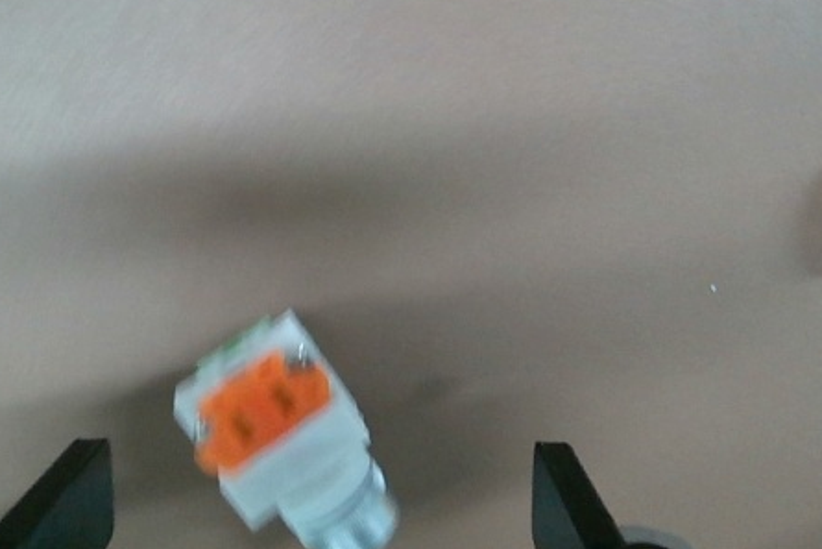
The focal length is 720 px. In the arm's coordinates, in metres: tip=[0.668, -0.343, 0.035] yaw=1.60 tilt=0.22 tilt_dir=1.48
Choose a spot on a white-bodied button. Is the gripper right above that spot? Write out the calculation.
White-bodied button: at (276, 435)
Spot straight below the gripper: (311, 417)
Offset right in the picture ≈ -0.009 m
Offset up in the picture ≈ -0.003 m
Picture right, in the arm's axes = (cos(yaw), sin(yaw)) = (cos(1.60), sin(1.60)) = (-0.029, 1.000)
Picture up, in the arm's axes = (-sin(yaw), cos(yaw)) = (-1.000, -0.029)
Move = offset right · picture right + offset up · picture up = -0.009 · (-0.029, 1.000) + (-0.003) · (-1.000, -0.029) = (0.003, -0.009) m
New position = tip + move = (0.668, -0.343) + (0.003, -0.009) = (0.671, -0.352) m
Length of the move = √(0.003² + (-0.009)²) = 0.009 m
Lined up (within 0.02 m)? 0.009 < 0.02, so yes
